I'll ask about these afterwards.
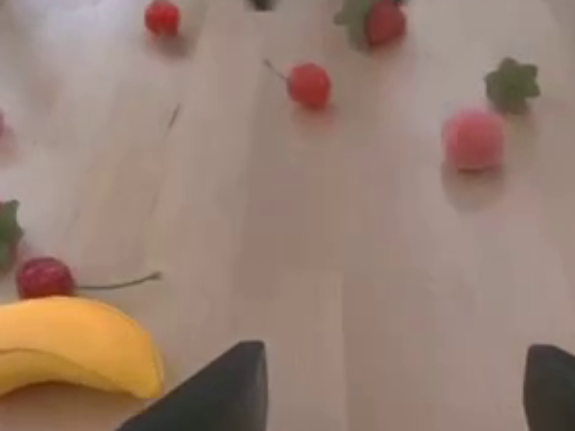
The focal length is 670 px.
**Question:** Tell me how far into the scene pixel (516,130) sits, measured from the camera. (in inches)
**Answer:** It's about 13.7 inches away.

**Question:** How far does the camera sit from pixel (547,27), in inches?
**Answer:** 16.5 inches or so.

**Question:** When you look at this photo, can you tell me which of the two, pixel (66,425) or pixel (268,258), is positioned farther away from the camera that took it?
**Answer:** Pixel (268,258), I'd say.

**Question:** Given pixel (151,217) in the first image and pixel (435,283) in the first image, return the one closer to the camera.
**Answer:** The closer one is pixel (435,283) in the first image.

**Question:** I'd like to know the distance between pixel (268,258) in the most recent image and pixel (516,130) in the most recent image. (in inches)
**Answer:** 5.8 inches or so.

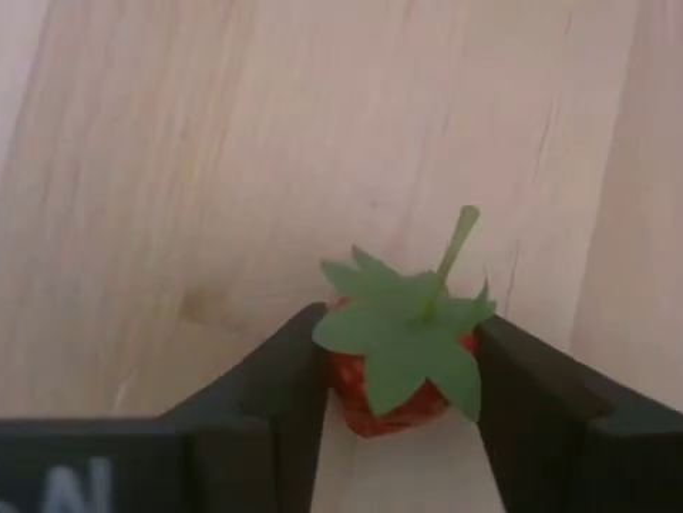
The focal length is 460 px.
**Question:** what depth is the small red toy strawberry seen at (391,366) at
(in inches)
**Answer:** Maybe 3.2 inches.

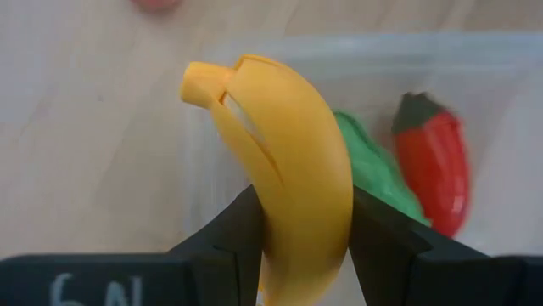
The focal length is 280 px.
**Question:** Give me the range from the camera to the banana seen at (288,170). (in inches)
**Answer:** Estimated at 3.0 inches.

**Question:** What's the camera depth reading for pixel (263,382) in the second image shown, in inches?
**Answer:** Estimated at 2.6 inches.

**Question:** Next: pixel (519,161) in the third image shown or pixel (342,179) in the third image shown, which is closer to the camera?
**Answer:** That would be pixel (342,179) in the third image shown.

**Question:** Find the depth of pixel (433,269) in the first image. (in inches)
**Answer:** Its depth is about 11.3 inches.

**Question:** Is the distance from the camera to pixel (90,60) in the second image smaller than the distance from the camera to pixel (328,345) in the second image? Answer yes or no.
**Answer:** No

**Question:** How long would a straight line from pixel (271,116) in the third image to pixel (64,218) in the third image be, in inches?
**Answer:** I'd say 5.1 inches.

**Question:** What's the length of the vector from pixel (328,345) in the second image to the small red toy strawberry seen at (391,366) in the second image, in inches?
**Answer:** They're about 0.5 inches apart.

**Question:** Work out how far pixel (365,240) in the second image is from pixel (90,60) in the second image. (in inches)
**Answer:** Somewhere around 3.0 inches.

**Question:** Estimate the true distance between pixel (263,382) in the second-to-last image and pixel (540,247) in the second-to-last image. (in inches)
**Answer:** About 3.1 inches apart.

